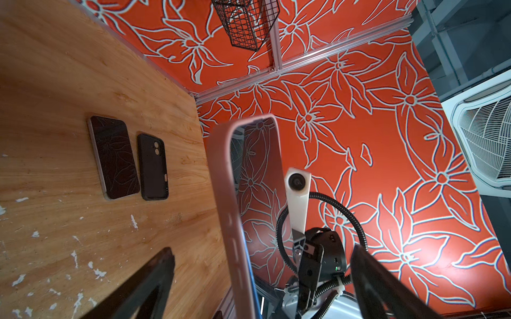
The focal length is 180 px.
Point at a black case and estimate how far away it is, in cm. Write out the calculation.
Position in the image: (151, 162)
Edges: (150, 135), (155, 200)
Span in pixels = √((155 − 150)² + (200 − 135)²) = 65 px
Actual span ≈ 15.1 cm
Distance = focal length × actual span ÷ span in pixels = 180 × 15.1 ÷ 65 = 41.8 cm
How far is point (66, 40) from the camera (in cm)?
31.9
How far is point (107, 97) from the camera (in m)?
0.369
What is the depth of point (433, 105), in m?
0.677
